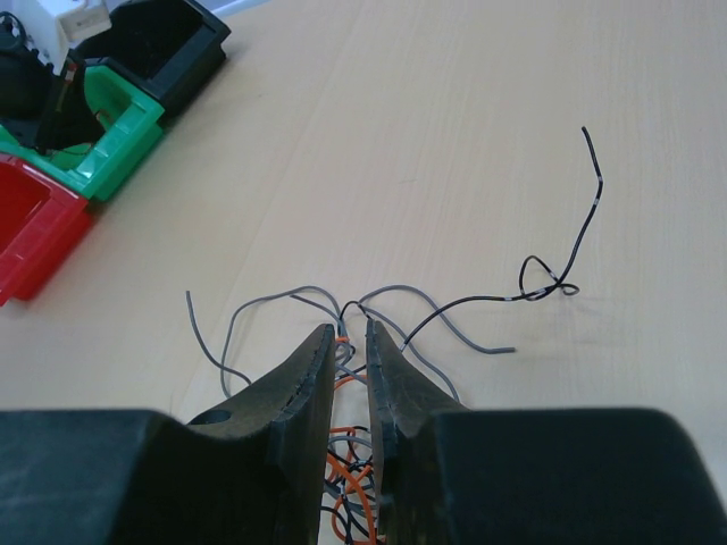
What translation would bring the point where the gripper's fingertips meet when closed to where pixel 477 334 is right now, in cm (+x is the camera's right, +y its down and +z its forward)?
(5.9, 0.9, 6.8)

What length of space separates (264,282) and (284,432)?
0.24 meters

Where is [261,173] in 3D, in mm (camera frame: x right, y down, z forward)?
(-85, -84, 366)

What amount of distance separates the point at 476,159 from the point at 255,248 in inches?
6.40

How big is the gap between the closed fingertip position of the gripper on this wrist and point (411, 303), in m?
0.10

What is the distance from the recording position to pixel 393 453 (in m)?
0.04

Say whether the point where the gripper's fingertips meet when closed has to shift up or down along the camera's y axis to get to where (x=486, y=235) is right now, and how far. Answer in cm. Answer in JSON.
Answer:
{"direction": "up", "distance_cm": 4.1}

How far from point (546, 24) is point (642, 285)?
21.6 cm

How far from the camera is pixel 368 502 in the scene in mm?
194

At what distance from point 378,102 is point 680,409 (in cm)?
28.2

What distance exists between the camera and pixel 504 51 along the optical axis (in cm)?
31.7

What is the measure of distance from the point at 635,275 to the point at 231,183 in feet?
1.00

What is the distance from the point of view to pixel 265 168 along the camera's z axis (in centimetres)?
36.8

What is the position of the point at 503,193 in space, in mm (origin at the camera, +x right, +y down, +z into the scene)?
(78, -47, 254)

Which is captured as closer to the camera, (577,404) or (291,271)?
(577,404)

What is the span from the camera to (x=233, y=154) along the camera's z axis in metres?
0.40

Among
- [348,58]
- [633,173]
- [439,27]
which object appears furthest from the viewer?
[348,58]

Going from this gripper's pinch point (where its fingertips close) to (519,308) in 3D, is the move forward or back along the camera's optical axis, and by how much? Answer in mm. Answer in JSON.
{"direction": "forward", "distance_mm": 66}

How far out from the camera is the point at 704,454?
157 mm

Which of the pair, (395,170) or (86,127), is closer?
(395,170)

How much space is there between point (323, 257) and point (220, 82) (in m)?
0.32

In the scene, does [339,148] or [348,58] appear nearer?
[339,148]

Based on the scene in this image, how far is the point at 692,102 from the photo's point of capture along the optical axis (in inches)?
9.12

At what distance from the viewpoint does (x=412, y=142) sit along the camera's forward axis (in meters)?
0.31

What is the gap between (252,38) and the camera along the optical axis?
1.711 ft

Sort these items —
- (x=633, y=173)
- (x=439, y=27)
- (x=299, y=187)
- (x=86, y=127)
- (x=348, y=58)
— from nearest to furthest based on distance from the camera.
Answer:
(x=633, y=173) → (x=299, y=187) → (x=439, y=27) → (x=348, y=58) → (x=86, y=127)

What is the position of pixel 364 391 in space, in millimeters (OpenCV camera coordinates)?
(-1, 58, 226)
